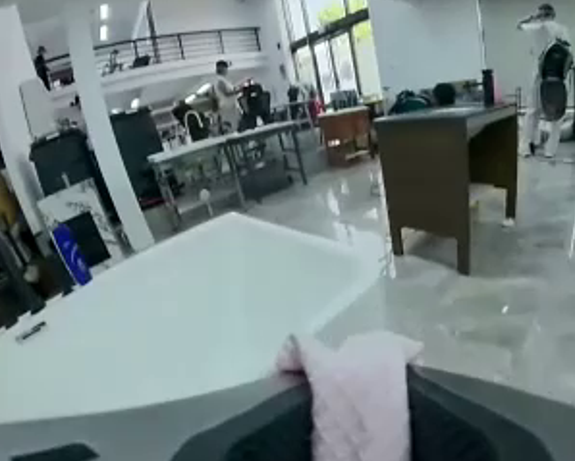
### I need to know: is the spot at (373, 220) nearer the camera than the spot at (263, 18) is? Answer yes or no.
yes

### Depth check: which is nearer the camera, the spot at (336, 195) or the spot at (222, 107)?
the spot at (336, 195)

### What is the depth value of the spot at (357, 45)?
about 5.41 meters

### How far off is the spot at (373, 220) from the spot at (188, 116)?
about 2.22 meters

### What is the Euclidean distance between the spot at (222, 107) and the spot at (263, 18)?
about 3.70 meters

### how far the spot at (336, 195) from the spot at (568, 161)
about 2.63 meters

